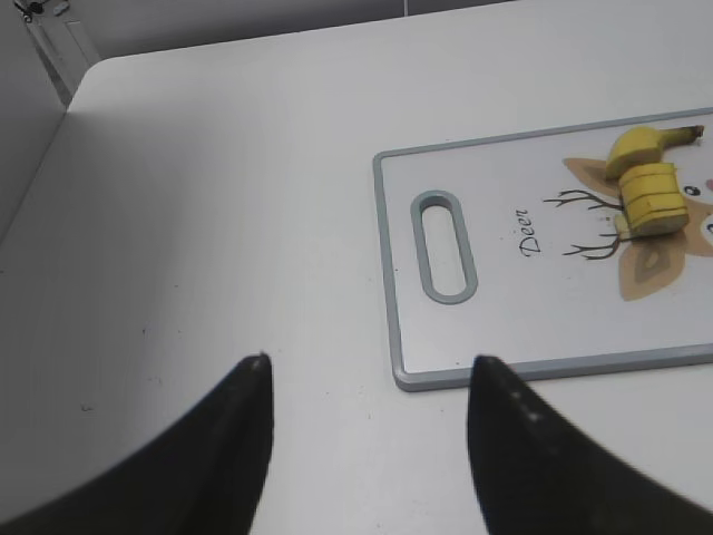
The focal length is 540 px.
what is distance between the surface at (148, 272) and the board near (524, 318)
11.2 inches

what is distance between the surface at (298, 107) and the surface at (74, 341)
11.6 inches

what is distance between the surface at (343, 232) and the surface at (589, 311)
7.4 inches

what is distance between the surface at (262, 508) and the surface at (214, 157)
12.5 inches

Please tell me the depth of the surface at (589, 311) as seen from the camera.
14.3 inches

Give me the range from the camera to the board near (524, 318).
14.4 inches

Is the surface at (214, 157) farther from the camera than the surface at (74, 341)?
yes

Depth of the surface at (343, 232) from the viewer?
17.2 inches

